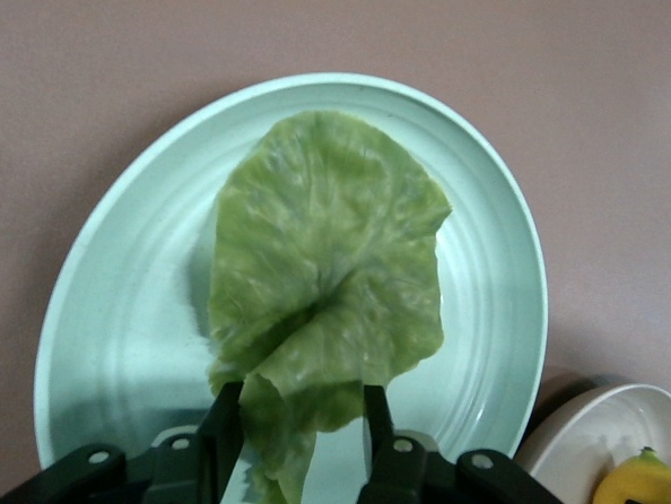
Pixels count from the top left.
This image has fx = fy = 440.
> dist the mint green plate @ (x=119, y=320) to the point at (x=400, y=302)? Tell me briefly.
roughly 0.093 m
> Estimate how far from the lens the point at (x=578, y=357) is. Tell me briefly.
About 0.256 m.
> For this image, is the camera closer to the lettuce @ (x=324, y=283) or not, when compared with the point at (x=224, y=467)?
no
> What distance separates the point at (x=224, y=467) from the lettuce @ (x=324, y=283)? Tell me briefly.
The distance is about 0.067 m.
